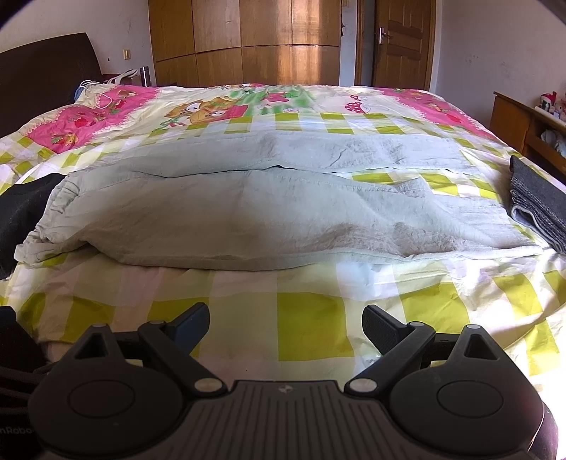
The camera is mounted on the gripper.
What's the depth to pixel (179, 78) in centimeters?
188.8 centimetres
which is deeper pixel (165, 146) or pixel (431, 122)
pixel (431, 122)
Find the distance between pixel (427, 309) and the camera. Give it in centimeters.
19.3 centimetres
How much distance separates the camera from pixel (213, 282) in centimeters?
22.0 centimetres
